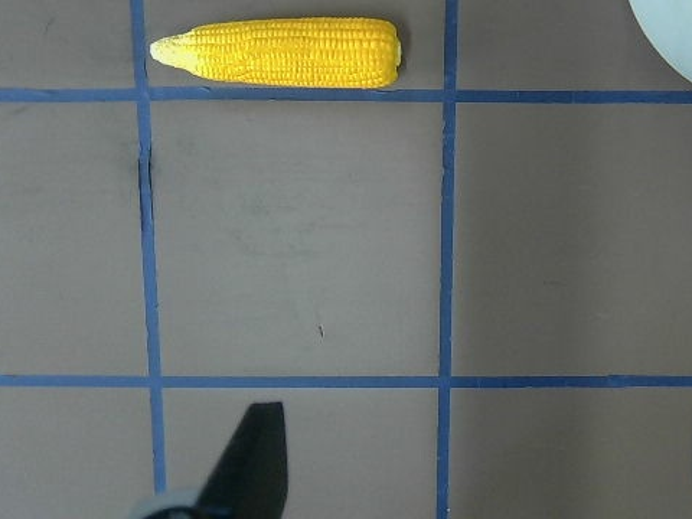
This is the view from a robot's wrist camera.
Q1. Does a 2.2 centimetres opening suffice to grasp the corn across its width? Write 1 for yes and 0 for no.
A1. 0

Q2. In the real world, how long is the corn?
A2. 18.5 centimetres

